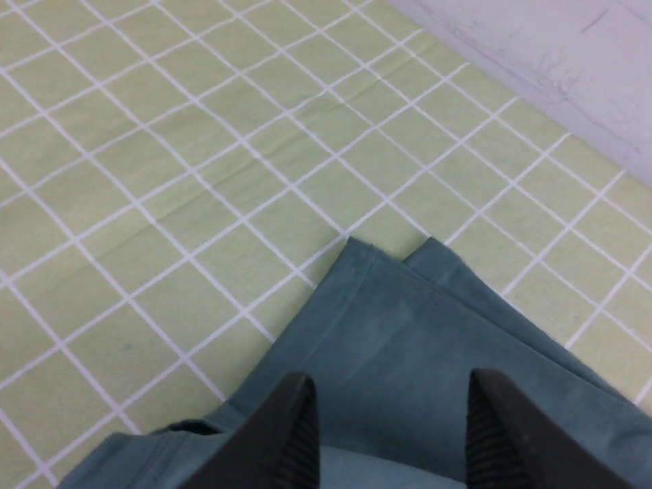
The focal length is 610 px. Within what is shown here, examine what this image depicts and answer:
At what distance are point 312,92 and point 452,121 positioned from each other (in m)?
0.097

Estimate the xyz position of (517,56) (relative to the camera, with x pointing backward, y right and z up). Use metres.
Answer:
(-0.415, 0.131, 0.128)

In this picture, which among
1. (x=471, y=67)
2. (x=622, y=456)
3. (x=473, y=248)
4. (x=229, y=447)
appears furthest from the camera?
(x=471, y=67)

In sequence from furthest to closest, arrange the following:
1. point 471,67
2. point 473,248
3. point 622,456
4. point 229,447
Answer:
point 471,67
point 473,248
point 622,456
point 229,447

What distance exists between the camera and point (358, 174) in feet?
1.266

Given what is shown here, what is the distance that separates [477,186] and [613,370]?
0.444ft

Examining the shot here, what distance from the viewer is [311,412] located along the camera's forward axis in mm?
103

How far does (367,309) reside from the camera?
13.02 inches

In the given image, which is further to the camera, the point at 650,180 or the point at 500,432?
the point at 650,180

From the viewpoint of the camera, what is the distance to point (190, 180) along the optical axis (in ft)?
1.246

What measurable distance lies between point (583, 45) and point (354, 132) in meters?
0.152

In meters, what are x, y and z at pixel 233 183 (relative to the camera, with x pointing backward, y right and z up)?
(-0.379, -0.056, 0.037)

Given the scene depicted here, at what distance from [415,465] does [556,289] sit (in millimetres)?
135

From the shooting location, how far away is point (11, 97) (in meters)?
0.410

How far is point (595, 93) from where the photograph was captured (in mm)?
391

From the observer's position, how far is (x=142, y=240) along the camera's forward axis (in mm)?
356

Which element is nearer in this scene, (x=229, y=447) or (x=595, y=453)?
(x=229, y=447)

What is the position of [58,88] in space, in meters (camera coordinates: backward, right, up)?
(-0.416, -0.172, 0.100)

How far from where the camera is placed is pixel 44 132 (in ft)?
1.298

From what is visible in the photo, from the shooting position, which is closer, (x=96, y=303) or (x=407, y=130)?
(x=96, y=303)

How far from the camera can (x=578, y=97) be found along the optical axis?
0.404 m

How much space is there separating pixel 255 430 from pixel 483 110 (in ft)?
1.212

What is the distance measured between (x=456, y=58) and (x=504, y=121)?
6.5cm
